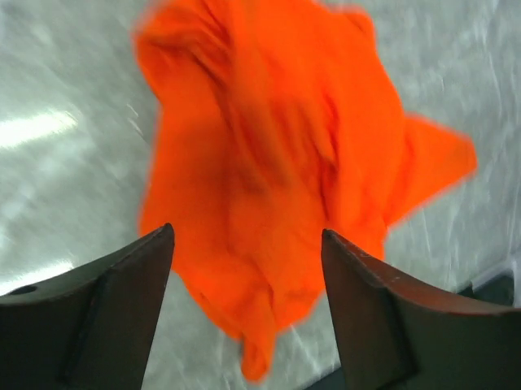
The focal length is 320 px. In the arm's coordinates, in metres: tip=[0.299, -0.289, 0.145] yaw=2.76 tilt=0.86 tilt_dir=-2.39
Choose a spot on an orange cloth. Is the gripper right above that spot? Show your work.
Orange cloth: at (288, 140)
Spot straight below the gripper: (190, 203)
Error right in the picture ≈ 0.072 m
Error up in the picture ≈ 0.051 m
Picture right, in the arm's axes = (cos(yaw), sin(yaw)) = (cos(2.76), sin(2.76)) = (-0.928, 0.372)
Picture up, in the arm's axes = (-sin(yaw), cos(yaw)) = (-0.372, -0.928)
Move = error right * picture right + error up * picture up = 0.072 * (-0.928, 0.372) + 0.051 * (-0.372, -0.928) = (-0.086, -0.021) m
New position = tip + move = (0.299, -0.289) + (-0.086, -0.021) = (0.213, -0.310) m
Distance to move = sqrt((-0.086)^2 + (-0.021)^2) = 0.089 m
Lined up (within 0.02 m)? 0.089 >= 0.02, so no
